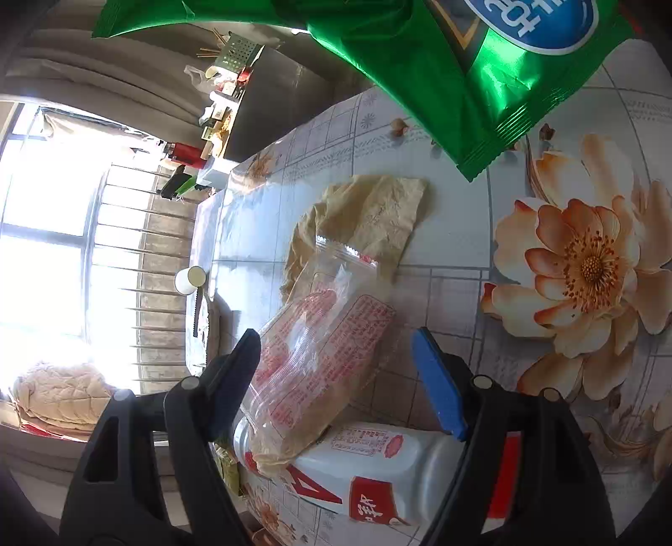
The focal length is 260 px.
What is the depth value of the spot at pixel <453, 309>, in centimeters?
12.8 cm
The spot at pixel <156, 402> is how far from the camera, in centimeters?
6.1 cm
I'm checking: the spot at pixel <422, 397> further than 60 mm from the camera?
Yes
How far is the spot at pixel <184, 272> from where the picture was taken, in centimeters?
56.2 cm
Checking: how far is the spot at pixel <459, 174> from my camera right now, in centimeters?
13.0 cm
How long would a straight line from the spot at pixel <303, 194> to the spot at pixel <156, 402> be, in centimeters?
20.8 cm
